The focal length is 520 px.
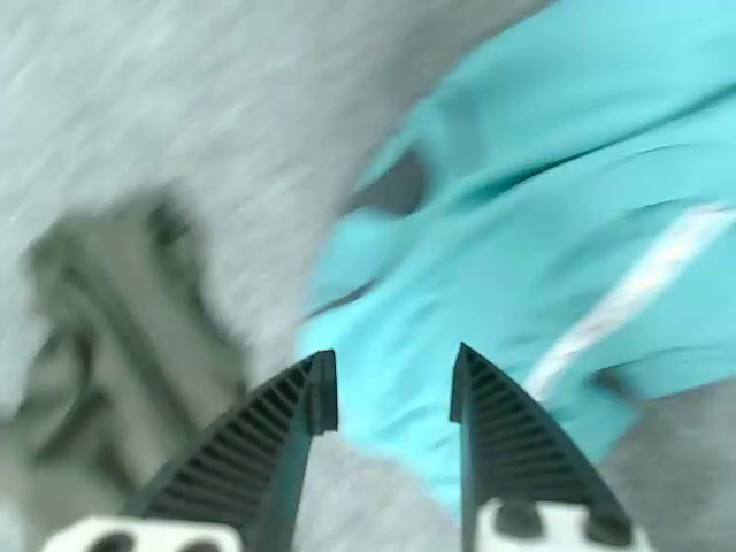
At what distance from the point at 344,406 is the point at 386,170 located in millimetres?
107

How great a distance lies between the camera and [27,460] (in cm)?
23.0

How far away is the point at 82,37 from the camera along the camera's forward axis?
0.233 meters

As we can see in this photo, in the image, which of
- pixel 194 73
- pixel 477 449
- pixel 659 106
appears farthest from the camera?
pixel 194 73

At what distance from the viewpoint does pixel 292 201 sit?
0.232 meters

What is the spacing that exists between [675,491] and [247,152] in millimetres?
239

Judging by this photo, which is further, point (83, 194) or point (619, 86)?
point (83, 194)

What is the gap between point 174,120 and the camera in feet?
0.766

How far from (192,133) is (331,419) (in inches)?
6.43

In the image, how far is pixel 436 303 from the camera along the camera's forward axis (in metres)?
0.224

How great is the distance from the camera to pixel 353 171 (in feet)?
0.743

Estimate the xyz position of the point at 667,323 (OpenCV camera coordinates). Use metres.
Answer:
(0.120, 0.019, 0.209)

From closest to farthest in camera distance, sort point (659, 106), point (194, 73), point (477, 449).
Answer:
point (477, 449) < point (659, 106) < point (194, 73)

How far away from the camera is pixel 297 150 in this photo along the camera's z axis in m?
0.228

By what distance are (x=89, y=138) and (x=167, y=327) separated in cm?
9.5

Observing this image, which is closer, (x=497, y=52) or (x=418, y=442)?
(x=497, y=52)

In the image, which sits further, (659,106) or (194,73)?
(194,73)

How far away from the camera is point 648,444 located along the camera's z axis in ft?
0.738

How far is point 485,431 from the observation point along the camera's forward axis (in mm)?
97

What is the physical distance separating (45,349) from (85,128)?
0.340ft

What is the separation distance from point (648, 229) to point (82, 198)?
0.816 ft

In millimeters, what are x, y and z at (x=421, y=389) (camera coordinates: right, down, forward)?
(24, 49, 229)

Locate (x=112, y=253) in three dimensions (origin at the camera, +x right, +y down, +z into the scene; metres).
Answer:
(-0.110, -0.010, 0.224)
